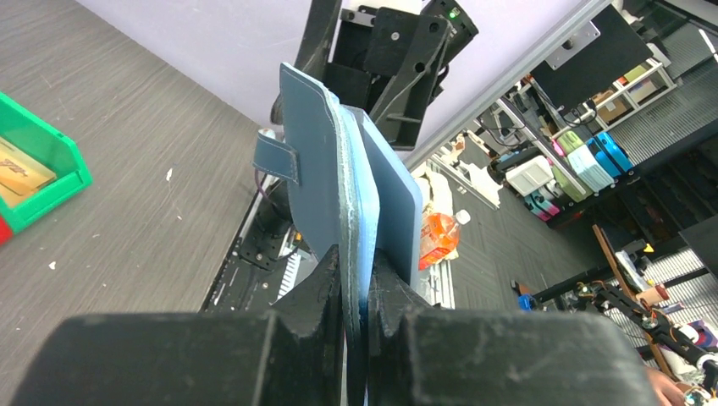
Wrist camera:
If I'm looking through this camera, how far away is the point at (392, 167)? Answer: 5.0 inches
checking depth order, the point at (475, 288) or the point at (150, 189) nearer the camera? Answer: the point at (150, 189)
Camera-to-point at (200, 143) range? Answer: 28.9 inches
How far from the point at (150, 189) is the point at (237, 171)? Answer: 7.3 inches
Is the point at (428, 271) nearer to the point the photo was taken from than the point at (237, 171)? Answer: no
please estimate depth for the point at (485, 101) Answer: 31.5 inches
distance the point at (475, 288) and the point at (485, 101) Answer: 86.9 inches
